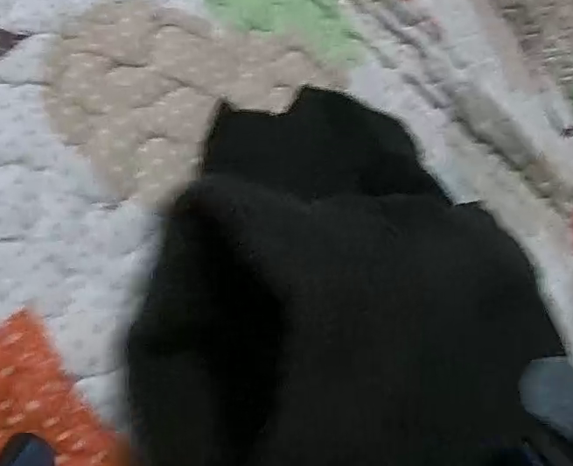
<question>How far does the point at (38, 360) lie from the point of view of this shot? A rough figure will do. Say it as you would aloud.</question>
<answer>one hundred seven millimetres</answer>
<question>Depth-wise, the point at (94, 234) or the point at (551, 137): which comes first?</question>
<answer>the point at (94, 234)</answer>
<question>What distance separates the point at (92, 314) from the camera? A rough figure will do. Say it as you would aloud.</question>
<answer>one hundred nineteen millimetres</answer>
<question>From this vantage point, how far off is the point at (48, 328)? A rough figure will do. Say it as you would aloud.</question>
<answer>one hundred twelve millimetres</answer>
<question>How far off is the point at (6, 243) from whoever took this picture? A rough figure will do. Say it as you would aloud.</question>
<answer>one hundred twelve millimetres</answer>
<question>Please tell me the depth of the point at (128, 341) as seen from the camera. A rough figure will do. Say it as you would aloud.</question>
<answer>one hundred nineteen millimetres</answer>
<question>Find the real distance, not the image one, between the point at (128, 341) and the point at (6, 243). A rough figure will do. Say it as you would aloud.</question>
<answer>thirty-seven millimetres</answer>
